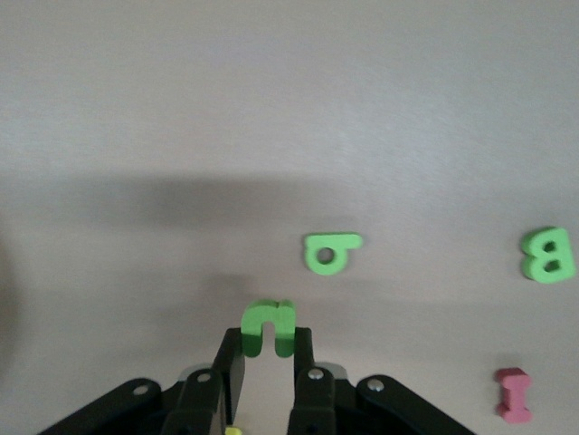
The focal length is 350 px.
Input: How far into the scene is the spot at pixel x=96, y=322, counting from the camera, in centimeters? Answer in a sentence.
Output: Seen from the camera, the spot at pixel x=96, y=322 lies at a depth of 21.9cm.
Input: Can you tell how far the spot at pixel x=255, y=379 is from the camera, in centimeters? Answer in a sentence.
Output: In this image, the depth of the spot at pixel x=255, y=379 is roughly 22.2cm.
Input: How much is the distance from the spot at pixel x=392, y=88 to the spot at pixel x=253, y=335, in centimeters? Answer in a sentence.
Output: The distance of the spot at pixel x=392, y=88 from the spot at pixel x=253, y=335 is about 15.3cm.
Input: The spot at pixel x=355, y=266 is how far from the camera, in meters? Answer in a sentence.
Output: The distance from the camera to the spot at pixel x=355, y=266 is 0.213m.
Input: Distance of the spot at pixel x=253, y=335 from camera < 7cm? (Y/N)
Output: N.
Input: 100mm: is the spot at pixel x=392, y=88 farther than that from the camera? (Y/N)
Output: Y.
